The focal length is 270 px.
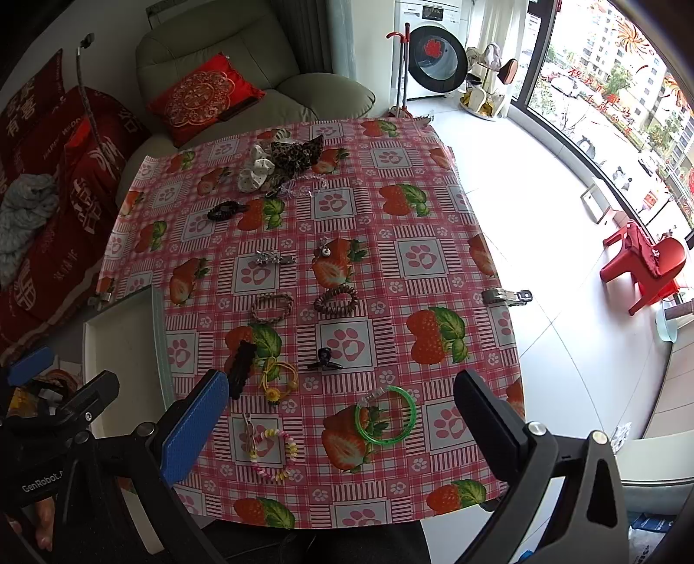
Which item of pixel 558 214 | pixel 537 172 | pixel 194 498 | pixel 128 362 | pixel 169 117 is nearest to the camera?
pixel 194 498

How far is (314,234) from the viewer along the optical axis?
0.416 m

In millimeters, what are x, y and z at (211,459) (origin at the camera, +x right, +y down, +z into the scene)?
(-177, 224, 286)

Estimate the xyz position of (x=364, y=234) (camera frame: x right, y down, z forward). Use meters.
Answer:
(0.039, -0.097, 0.408)

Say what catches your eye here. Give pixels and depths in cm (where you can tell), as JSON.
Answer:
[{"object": "silvery barrette", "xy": [271, 258], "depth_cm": 39.1}, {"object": "translucent green bangle", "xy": [386, 414]}]

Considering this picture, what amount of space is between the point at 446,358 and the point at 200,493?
39.7 cm

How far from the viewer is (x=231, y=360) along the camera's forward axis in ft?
1.115

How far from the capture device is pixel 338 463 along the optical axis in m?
0.282

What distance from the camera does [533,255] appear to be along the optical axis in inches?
41.06

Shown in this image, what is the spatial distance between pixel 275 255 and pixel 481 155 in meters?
1.572

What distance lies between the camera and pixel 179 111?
72.8 centimetres

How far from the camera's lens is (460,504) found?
244 mm

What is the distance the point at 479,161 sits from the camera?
4.285 feet

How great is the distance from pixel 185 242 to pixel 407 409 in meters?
0.456

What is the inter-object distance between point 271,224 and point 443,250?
0.933 ft

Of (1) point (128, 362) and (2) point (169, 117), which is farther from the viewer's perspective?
(2) point (169, 117)

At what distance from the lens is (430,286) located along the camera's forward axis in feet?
1.213

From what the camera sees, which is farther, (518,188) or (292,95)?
(518,188)
